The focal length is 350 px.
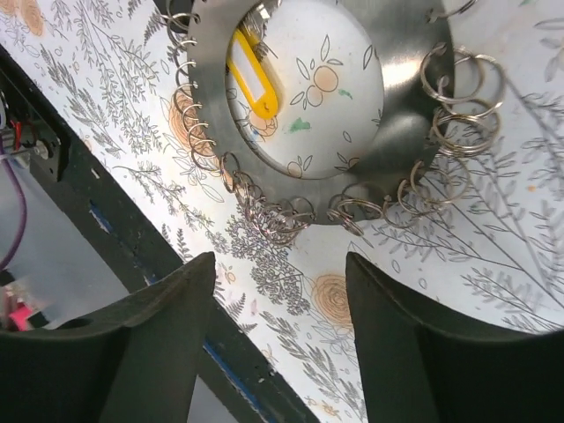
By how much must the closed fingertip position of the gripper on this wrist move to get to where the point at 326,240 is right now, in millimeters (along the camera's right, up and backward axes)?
(27, 5, -50)

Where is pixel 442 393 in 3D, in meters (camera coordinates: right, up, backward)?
(0.029, -0.032, -0.061)

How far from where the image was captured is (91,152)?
0.307m

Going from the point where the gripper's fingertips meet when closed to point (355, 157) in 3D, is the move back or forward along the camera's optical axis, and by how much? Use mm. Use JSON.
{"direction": "forward", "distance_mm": 19}

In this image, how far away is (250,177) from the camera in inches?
8.25

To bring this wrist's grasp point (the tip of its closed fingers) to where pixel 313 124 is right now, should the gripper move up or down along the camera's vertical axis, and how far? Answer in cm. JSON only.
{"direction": "up", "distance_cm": 6.5}

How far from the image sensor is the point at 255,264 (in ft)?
0.798

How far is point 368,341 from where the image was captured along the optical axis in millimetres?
111

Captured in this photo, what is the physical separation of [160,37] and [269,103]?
8.6cm

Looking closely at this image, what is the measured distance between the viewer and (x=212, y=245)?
0.261m

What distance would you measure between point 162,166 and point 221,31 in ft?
0.379

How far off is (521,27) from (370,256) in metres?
0.116

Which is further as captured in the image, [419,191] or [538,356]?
[419,191]

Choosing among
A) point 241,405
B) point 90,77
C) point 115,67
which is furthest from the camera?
point 241,405

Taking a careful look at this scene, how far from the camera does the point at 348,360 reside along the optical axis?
0.231 metres

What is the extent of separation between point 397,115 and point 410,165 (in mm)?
22

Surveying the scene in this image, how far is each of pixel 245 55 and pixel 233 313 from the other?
7.70 inches

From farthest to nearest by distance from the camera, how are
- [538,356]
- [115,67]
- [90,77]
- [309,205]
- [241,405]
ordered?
[241,405], [90,77], [115,67], [309,205], [538,356]

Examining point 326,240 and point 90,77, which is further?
point 90,77

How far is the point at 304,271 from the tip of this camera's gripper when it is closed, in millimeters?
74

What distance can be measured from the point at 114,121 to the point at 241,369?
24.0 cm

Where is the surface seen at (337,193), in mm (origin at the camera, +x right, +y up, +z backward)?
(28, 11, -179)

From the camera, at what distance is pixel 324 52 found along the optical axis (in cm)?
15.6

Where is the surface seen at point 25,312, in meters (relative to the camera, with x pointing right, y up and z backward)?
(-0.528, -0.200, -0.705)

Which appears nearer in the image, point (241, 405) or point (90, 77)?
point (90, 77)

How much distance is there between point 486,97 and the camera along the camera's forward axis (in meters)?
0.129

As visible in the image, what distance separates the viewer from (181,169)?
24.5 centimetres
